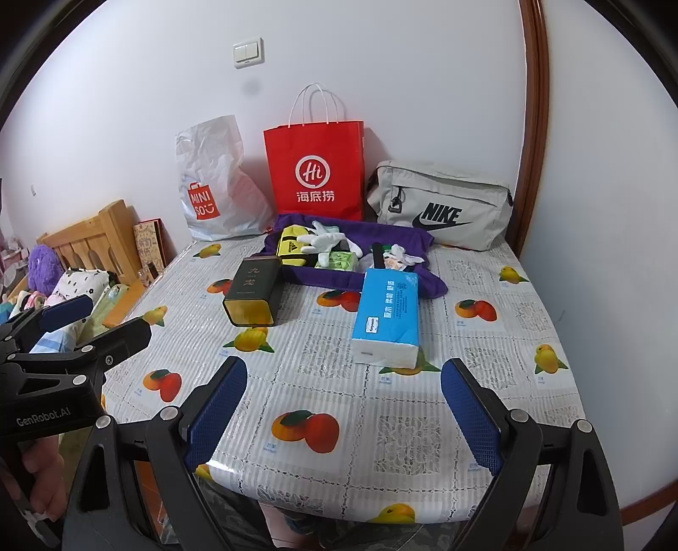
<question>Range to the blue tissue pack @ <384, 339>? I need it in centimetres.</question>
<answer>32.3 cm</answer>
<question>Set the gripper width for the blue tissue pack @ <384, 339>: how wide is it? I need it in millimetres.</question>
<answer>84 mm</answer>
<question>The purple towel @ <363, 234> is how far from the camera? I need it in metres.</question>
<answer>0.624 m</answer>
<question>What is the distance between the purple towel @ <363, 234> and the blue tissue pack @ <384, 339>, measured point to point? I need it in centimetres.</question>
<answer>35.9 cm</answer>
